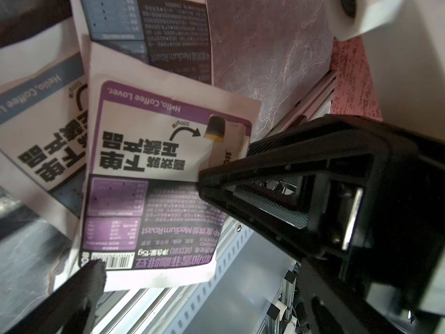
Tell me the sideways offset of the purple bag at [148, 177] relative to the end effector. Answer in a sentence. The left/right gap between the gripper fingers and the purple bag at [148, 177] measures 2.8cm left.
How long is a straight line from the fingertips to the grey-blue bag at [22, 122]? Answer in a sentence. The gap from the gripper tips to the grey-blue bag at [22, 122] is around 9.8cm.
Camera distance of the purple bag at [148, 177]? Answer in a sentence. Measured from the camera, the purple bag at [148, 177] is 10.7cm away.
